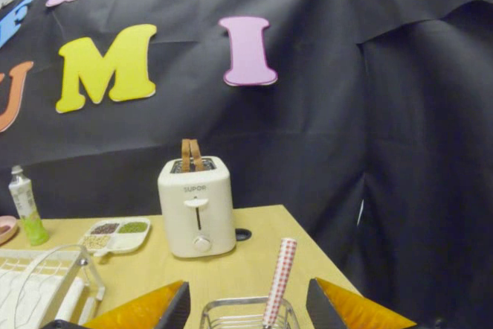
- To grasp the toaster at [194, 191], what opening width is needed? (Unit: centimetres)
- Somewhere near 12.0cm.
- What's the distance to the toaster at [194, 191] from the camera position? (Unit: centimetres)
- Roughly 37.8cm.
